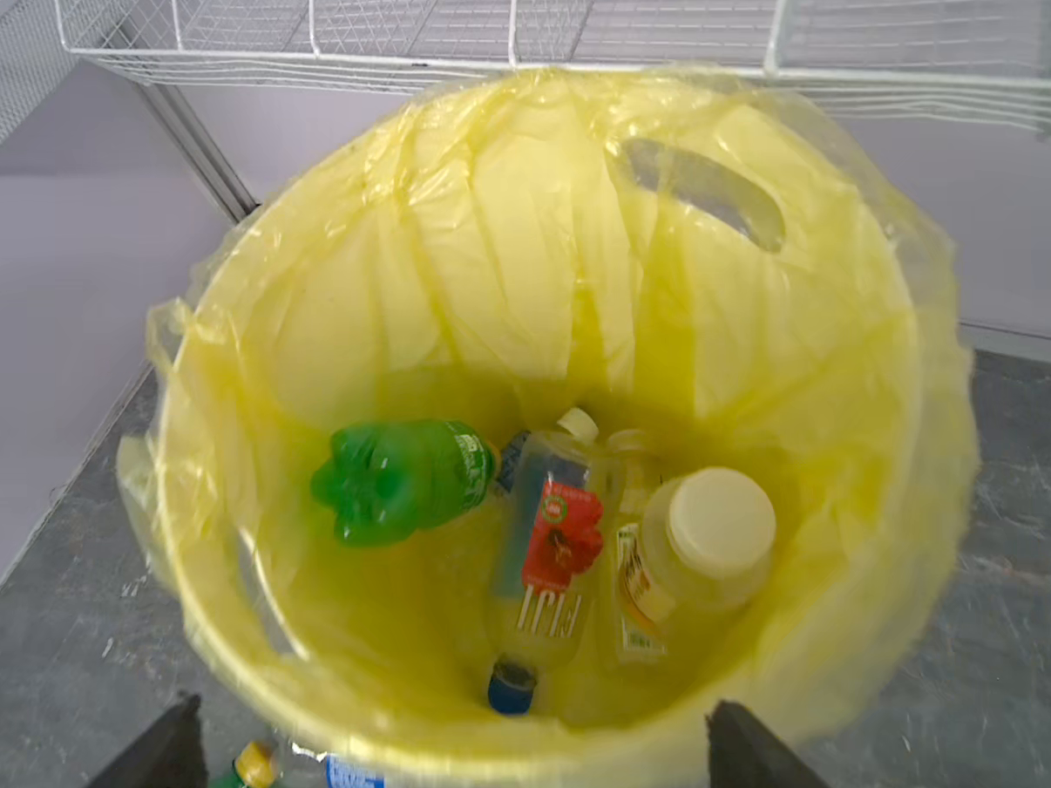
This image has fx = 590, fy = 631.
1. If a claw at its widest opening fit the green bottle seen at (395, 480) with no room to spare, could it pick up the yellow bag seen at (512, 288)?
no
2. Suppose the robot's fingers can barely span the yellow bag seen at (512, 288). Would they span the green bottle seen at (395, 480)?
yes
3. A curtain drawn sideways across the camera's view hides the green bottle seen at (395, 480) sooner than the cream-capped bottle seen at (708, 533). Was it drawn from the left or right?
left
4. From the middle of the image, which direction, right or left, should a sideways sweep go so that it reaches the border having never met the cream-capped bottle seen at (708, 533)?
left
